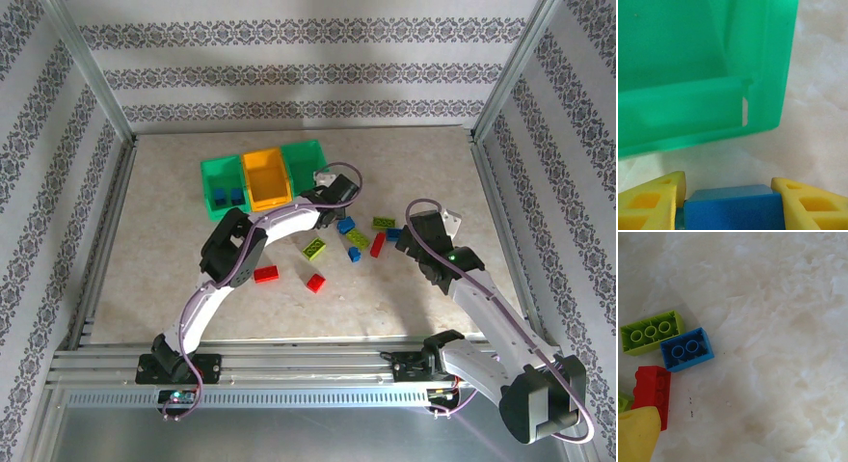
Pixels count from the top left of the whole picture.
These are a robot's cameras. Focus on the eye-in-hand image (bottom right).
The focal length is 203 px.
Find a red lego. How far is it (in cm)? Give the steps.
Pixel: (653, 392)
Edges: (634, 396), (668, 399)
Size in pixels = sqrt((668 - 634)^2 + (399 - 396)^2) = 34 px
True size ≈ 3.5 cm
Depth = focal length * true size / size in pixels = 203 * 3.5 / 34 = 20.9 cm
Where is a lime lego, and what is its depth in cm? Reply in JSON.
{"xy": [651, 331], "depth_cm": 22.6}
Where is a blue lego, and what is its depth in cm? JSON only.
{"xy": [687, 349], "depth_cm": 21.1}
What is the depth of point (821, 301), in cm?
24.3
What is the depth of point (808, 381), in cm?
21.8
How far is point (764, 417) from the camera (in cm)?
21.1
